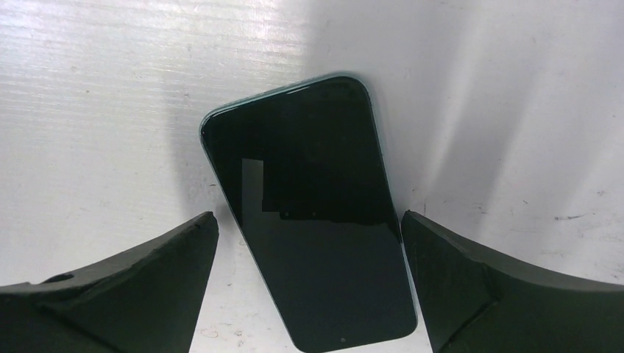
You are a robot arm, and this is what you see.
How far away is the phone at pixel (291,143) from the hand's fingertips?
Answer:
0.036 metres
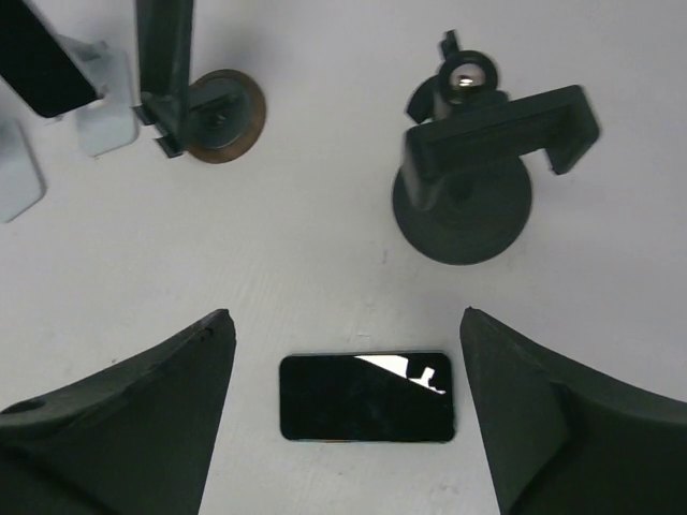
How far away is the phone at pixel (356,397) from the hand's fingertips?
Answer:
0.257 metres
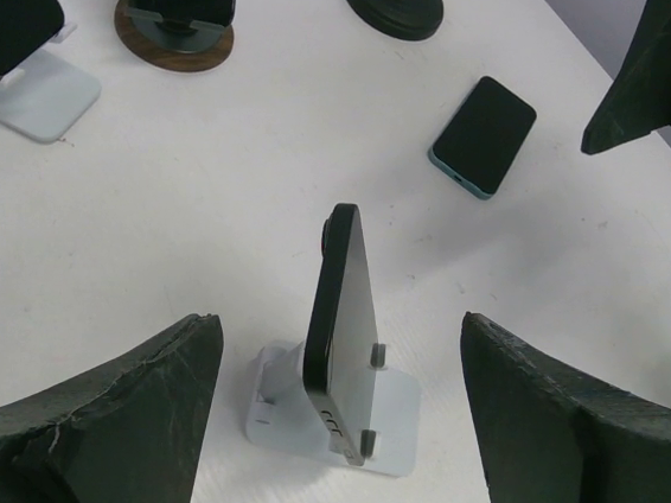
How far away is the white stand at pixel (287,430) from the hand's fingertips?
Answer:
0.176 metres
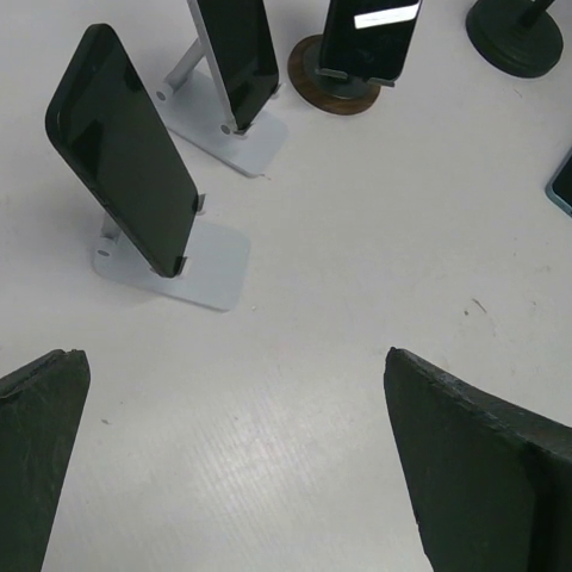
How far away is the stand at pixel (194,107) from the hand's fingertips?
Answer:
0.331 metres
